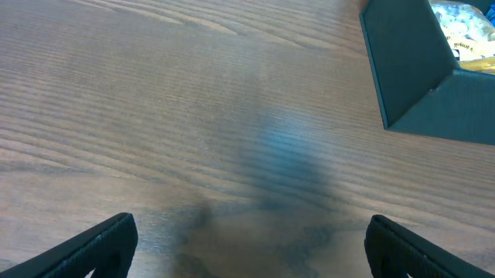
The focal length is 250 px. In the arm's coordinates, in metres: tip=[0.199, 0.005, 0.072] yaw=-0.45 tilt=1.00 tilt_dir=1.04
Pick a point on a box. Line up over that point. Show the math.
Box: pixel (435, 96)
Spot straight below the gripper: (230, 254)
Gap right in the image: about 0.153 m
Gap up in the image: about 0.112 m
Image right, in the arm's axes = (cos(yaw), sin(yaw)) = (cos(-0.45), sin(-0.45)) = (0.900, -0.435)
Image up, in the arm's axes = (-sin(yaw), cos(yaw)) = (0.435, 0.900)
Move = gap right * image right + gap up * image up = 0.153 * (0.900, -0.435) + 0.112 * (0.435, 0.900) = (0.186, 0.034) m
Target = tip + move = (0.199, 0.005) + (0.186, 0.034) = (0.385, 0.039) m
Length of the move = sqrt(0.186^2 + 0.034^2) = 0.189 m
Lined up before the move (within 0.02 m)? 0.189 >= 0.02, so no
